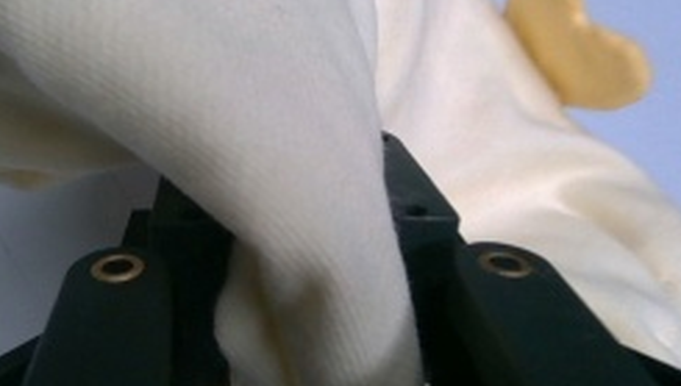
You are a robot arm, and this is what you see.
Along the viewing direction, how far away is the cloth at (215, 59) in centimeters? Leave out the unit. 7.1
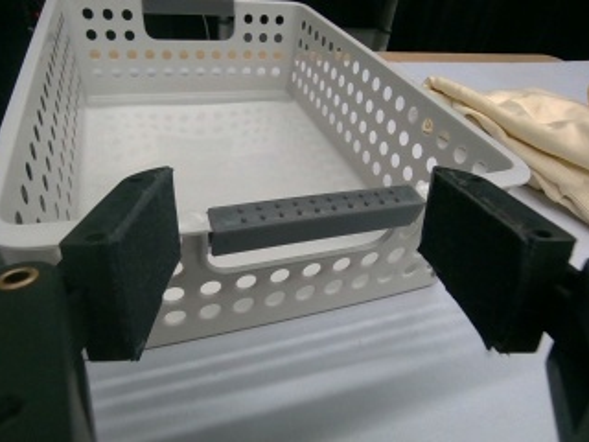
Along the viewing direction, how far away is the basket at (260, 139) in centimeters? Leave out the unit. 33.0
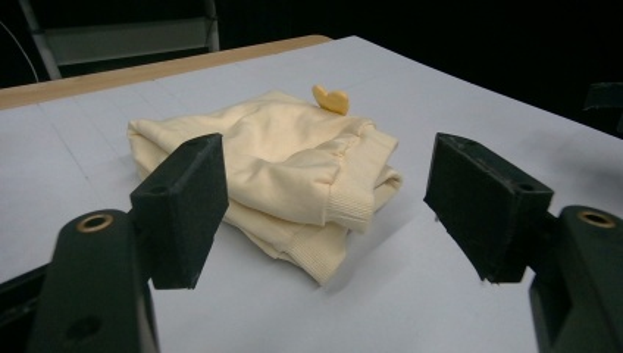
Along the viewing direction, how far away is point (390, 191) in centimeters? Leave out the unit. 24.4
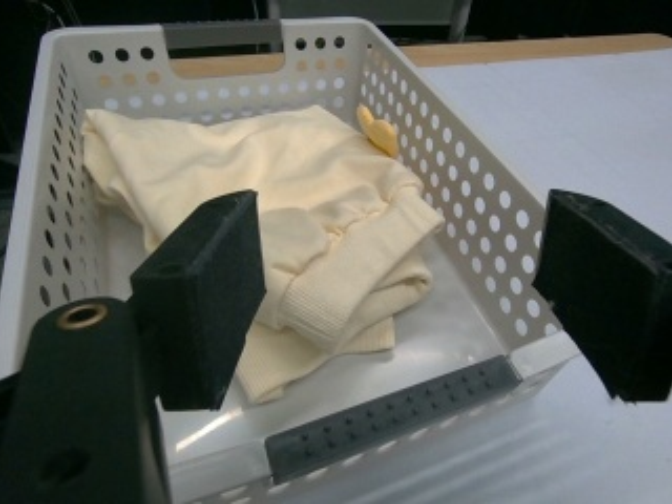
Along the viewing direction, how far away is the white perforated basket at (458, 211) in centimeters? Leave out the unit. 26.1
